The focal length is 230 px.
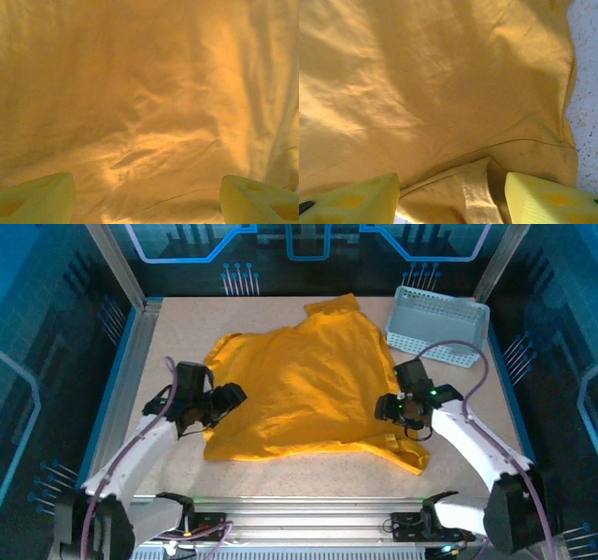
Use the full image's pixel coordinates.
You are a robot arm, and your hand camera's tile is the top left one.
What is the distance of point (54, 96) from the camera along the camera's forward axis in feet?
0.58

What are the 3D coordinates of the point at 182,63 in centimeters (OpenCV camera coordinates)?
(3.7, -5.4, 25.3)

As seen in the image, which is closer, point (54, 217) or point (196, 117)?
point (54, 217)

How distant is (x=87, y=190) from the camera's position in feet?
0.68

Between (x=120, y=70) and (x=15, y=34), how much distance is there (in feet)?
0.29

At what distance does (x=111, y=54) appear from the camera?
200mm

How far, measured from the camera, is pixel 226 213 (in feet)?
0.29

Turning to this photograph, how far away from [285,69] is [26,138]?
16.50 inches

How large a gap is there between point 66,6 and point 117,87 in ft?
0.26

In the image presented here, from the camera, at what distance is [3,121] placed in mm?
159

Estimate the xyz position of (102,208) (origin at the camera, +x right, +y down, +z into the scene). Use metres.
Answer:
(-0.045, 0.091, 0.220)

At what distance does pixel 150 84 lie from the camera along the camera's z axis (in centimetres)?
23.1

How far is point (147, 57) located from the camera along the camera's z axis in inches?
8.79

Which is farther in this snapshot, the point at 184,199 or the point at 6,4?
the point at 184,199

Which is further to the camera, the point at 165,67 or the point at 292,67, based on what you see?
the point at 292,67

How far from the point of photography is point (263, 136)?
1.290 ft

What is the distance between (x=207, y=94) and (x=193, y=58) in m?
0.05

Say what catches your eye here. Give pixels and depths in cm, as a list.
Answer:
- t-shirt [144,79]: 22.6 cm
